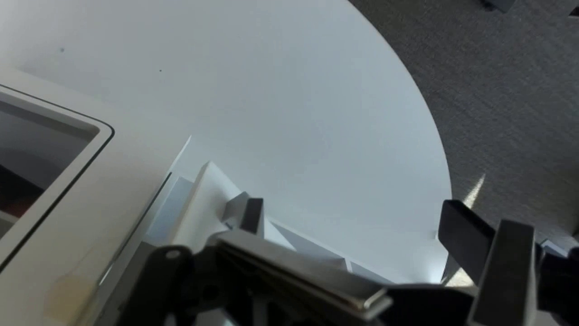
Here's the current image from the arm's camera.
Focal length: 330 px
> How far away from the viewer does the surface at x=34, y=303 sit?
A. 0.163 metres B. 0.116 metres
A.
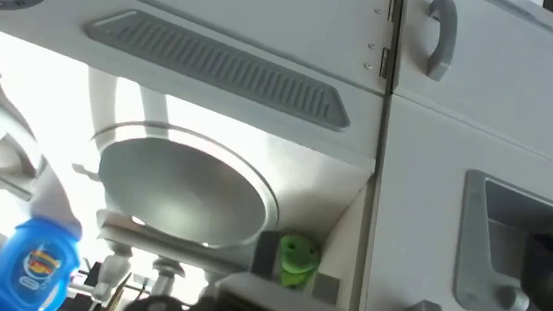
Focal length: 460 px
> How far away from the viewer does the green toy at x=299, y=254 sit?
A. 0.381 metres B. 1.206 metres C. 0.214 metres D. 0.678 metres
A.
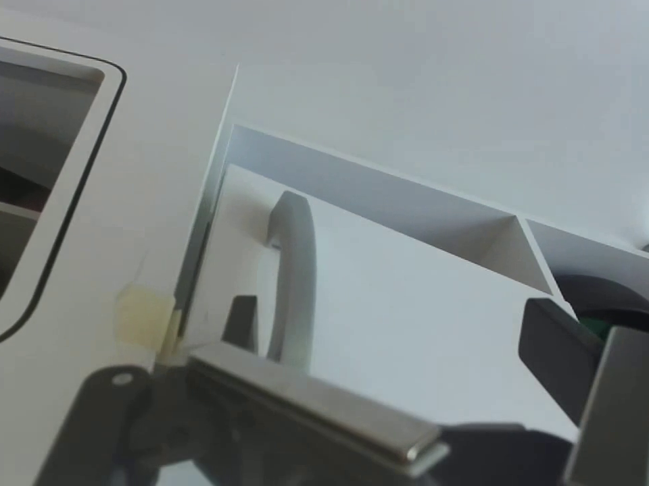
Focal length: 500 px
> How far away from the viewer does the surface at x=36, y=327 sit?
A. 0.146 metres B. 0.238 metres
A.
